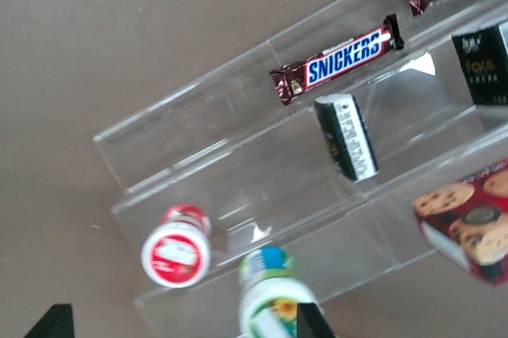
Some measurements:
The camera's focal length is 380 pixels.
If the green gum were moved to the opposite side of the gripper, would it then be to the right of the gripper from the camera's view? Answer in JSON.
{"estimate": "no"}

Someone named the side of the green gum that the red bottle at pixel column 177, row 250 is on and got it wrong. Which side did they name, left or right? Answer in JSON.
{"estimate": "right"}

